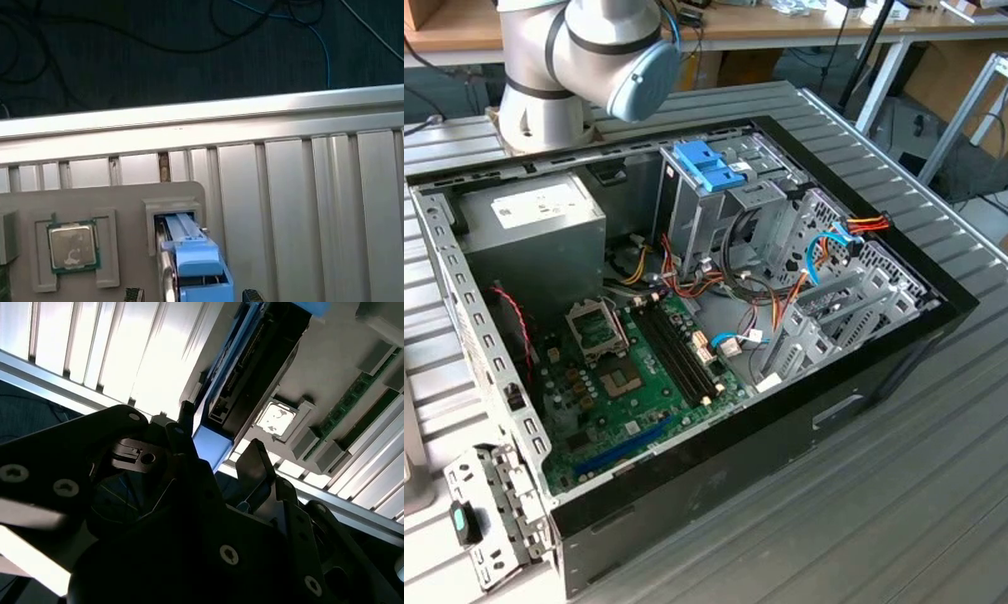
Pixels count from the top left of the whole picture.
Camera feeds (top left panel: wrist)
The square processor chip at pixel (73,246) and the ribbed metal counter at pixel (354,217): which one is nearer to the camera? The square processor chip is in front.
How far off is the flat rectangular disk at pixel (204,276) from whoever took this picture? It's roughly 141 mm from the lens.
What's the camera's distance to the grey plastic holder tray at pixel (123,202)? Close to 282 mm.
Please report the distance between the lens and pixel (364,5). About 1232 mm from the camera.
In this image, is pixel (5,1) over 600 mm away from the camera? yes
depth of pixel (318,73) The depth is 1200 mm.
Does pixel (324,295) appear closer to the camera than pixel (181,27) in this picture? yes
